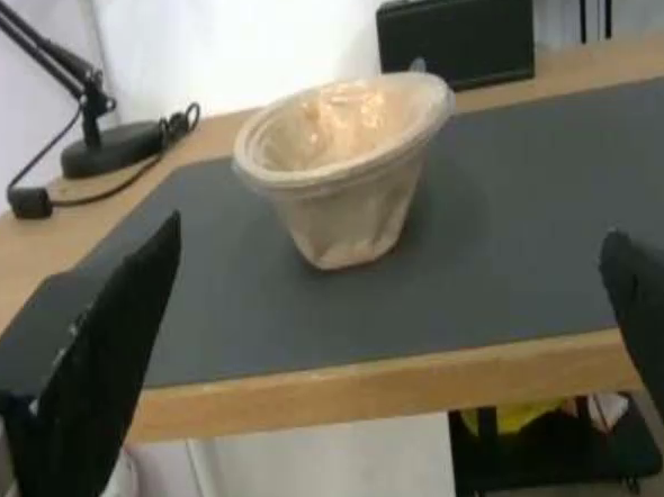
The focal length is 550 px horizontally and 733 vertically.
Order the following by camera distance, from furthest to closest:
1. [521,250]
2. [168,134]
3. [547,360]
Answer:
1. [168,134]
2. [521,250]
3. [547,360]

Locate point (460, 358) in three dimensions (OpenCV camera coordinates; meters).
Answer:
(0.065, 0.041, 0.274)

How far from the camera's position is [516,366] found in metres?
0.269

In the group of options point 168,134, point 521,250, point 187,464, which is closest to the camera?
point 521,250

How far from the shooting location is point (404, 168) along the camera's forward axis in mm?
327

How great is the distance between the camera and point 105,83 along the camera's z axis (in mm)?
958

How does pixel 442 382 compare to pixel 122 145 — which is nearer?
pixel 442 382

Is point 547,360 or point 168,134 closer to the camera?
point 547,360

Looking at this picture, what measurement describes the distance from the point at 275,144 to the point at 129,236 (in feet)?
0.559

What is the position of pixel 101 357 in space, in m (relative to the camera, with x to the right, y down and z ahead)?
(-0.040, 0.014, 0.096)

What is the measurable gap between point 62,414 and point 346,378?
0.691ft

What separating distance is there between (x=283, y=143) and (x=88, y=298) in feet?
1.108

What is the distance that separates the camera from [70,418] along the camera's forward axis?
0.284 ft

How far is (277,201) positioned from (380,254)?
78 millimetres

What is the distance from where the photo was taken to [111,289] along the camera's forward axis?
0.100 m

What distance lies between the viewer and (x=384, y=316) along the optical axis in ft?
1.037

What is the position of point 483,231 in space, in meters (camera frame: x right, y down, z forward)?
(0.104, -0.009, 0.370)

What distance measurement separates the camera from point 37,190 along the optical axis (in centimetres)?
63.4

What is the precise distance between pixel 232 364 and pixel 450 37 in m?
0.505

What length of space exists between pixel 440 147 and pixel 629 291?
0.428 metres

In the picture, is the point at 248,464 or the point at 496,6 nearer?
the point at 496,6

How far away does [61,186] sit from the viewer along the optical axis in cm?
74.1

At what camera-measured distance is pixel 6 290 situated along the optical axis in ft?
1.549
